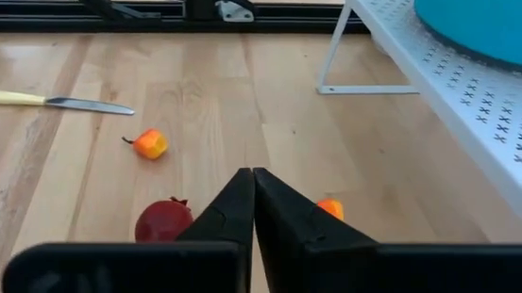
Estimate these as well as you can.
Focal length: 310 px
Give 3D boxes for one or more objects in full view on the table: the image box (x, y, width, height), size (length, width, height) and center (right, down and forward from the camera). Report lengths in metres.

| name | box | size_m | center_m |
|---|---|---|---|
| orange pepper | [122, 129, 46, 30] | [0.039, 0.026, 0.024] | [-0.119, -0.001, 0.309] |

